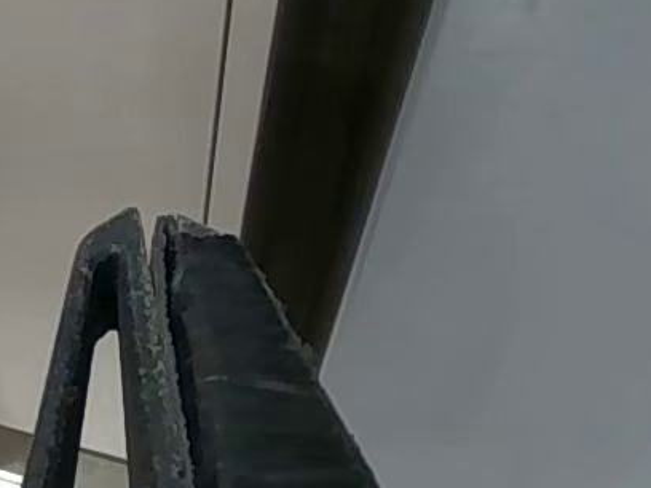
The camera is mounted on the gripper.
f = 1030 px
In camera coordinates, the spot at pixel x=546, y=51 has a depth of 31 cm.
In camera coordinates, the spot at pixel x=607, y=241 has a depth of 37 cm.
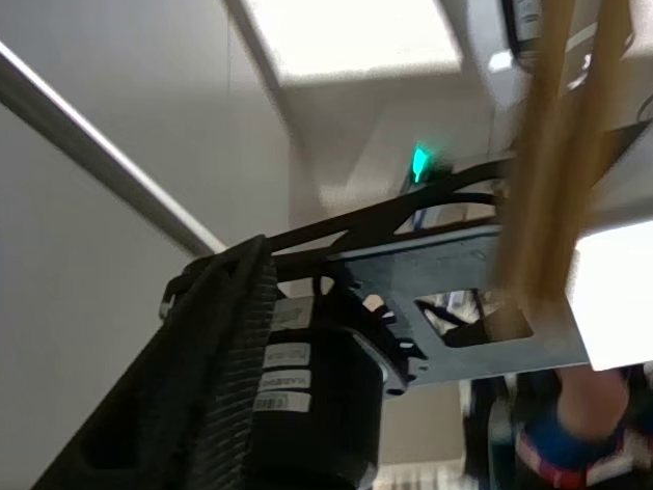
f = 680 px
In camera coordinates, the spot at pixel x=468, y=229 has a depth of 31 cm.
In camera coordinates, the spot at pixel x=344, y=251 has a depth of 34 cm.
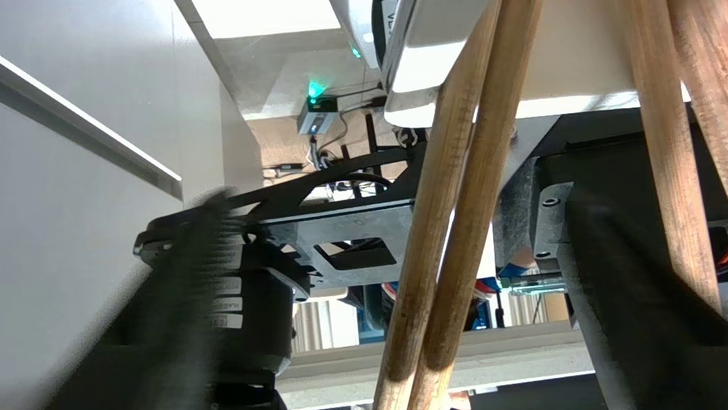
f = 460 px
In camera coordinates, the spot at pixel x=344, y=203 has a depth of 31 cm.
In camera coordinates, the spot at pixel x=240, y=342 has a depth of 34 cm.
